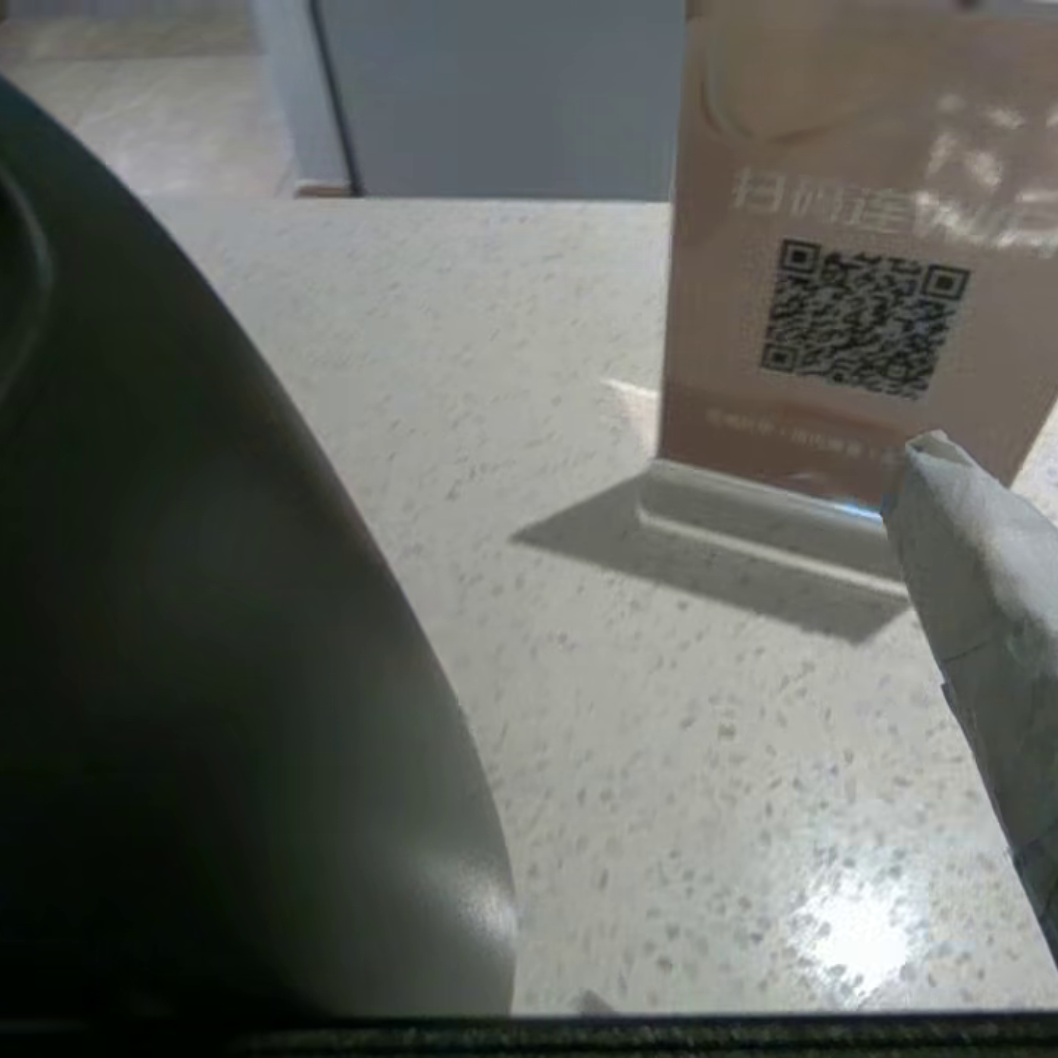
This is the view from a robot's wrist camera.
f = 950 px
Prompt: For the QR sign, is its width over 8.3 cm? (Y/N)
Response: N

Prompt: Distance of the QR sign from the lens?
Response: about 23.6 cm

